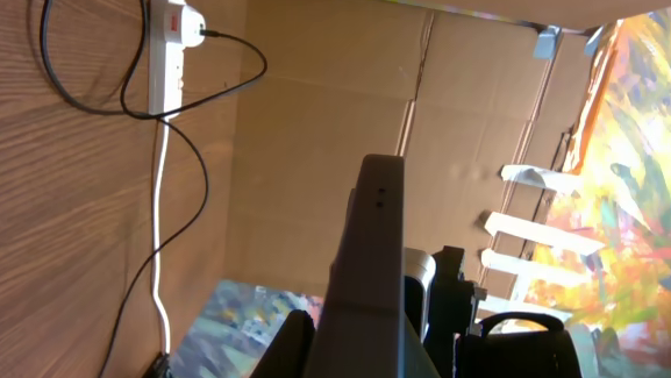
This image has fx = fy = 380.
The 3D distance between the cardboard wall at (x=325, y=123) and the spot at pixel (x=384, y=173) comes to 0.896 metres.
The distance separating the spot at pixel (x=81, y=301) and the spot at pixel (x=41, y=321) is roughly 0.064 metres.
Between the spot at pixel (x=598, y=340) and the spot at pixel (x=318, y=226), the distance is 0.907 metres.
